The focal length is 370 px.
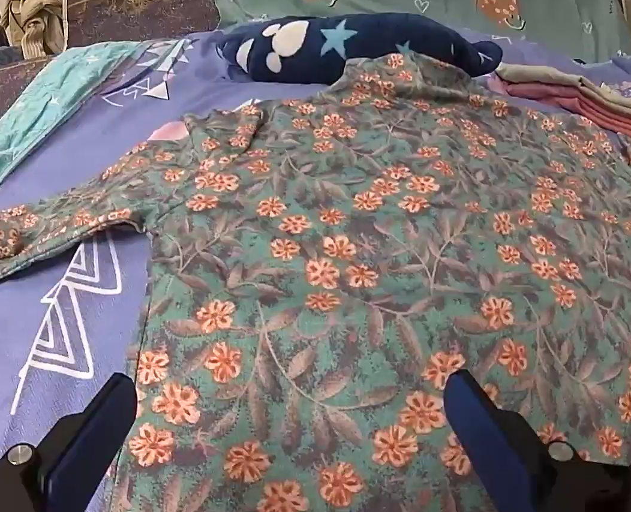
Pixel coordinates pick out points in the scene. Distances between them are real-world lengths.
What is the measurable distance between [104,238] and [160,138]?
0.460ft

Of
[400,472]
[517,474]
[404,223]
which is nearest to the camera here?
[517,474]

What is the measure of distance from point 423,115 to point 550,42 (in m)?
1.003

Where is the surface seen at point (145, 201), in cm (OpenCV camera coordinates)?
(-12.4, -4.1, 24.9)

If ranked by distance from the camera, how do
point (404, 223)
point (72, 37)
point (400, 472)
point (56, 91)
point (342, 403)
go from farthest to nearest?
point (72, 37), point (56, 91), point (404, 223), point (342, 403), point (400, 472)

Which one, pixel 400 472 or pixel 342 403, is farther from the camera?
pixel 342 403

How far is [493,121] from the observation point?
13.07 inches

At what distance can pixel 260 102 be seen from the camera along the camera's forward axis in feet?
1.151

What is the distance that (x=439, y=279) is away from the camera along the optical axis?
0.196 meters

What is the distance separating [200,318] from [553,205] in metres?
0.258

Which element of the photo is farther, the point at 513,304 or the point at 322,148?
the point at 322,148

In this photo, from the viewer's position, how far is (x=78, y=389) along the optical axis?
16.4 cm

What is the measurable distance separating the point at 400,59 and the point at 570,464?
0.384 metres

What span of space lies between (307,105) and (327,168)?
0.109 meters

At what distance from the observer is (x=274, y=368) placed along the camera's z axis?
157 millimetres

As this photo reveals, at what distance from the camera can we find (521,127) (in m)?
0.329

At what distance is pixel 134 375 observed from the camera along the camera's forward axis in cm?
15.8

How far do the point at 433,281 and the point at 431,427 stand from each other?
0.267 feet

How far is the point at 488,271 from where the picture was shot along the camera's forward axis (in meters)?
0.198

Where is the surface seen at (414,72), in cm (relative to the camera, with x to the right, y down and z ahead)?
(10.3, -18.9, 33.7)

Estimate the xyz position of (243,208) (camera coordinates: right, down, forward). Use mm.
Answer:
(-48, -32, 240)

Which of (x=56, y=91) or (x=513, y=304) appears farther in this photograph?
(x=56, y=91)

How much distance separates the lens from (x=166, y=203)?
0.243 m
